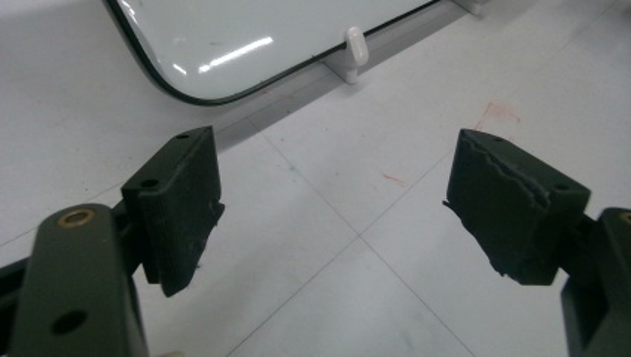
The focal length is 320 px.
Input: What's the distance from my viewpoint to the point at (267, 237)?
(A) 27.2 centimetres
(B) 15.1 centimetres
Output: B
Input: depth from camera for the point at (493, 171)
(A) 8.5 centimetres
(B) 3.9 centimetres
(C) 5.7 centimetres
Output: A
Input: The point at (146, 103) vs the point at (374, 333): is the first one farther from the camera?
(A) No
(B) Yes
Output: B
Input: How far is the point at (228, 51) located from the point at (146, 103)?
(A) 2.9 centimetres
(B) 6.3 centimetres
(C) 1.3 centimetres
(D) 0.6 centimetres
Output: B
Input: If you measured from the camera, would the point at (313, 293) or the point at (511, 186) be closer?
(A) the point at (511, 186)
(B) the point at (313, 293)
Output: A
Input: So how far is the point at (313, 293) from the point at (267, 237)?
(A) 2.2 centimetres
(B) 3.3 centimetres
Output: B
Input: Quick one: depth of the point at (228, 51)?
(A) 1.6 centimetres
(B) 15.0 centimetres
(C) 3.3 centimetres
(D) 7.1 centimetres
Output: B
